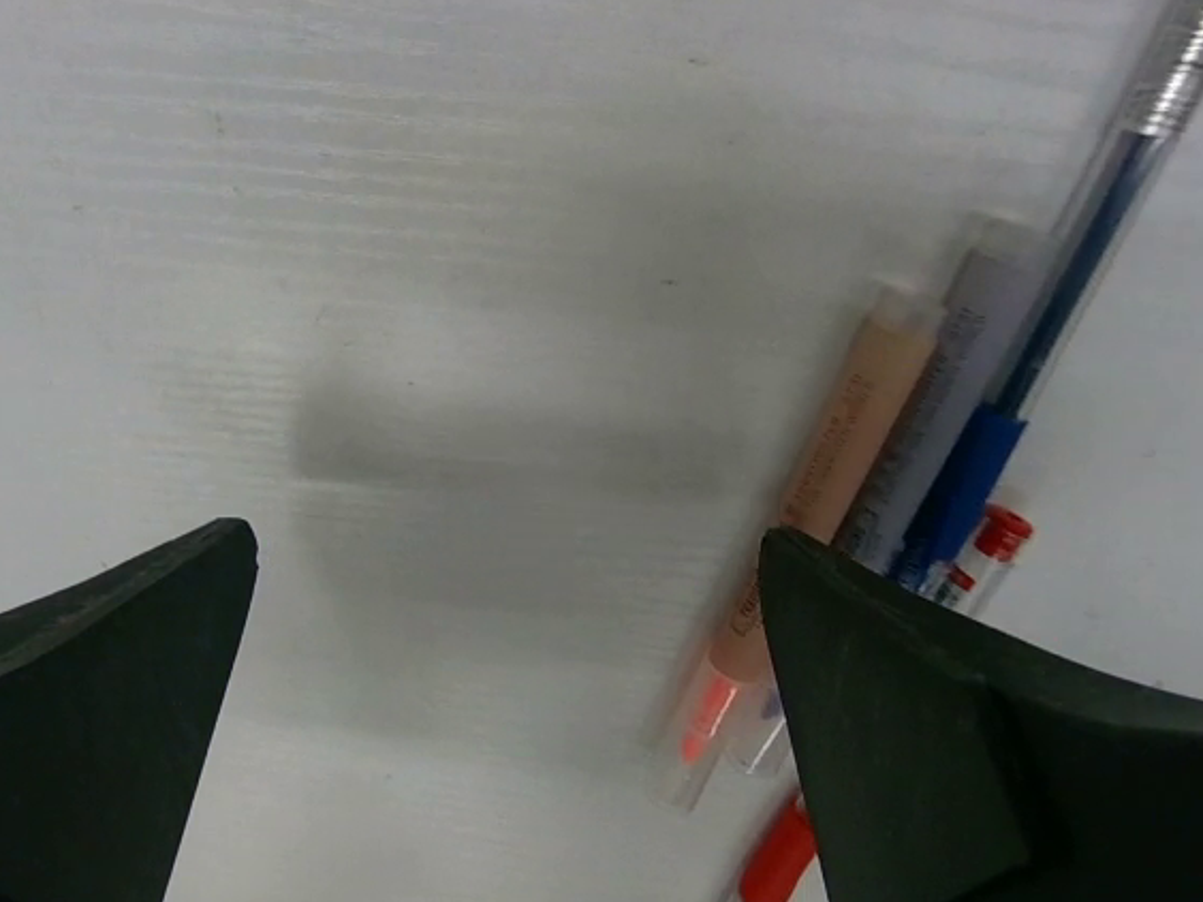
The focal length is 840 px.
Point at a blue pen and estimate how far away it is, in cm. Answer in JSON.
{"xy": [1178, 63], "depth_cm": 12.1}
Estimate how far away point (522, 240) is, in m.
0.139
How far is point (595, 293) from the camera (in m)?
0.142
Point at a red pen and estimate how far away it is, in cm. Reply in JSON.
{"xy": [785, 853], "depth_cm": 19.1}
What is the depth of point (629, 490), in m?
0.158
